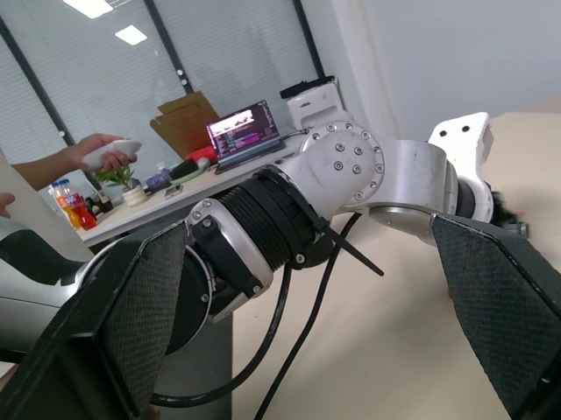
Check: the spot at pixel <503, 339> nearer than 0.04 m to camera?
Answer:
no
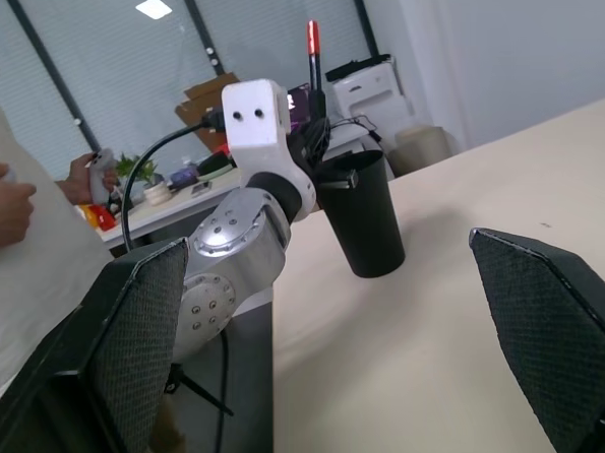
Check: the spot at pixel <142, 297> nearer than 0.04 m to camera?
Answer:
no
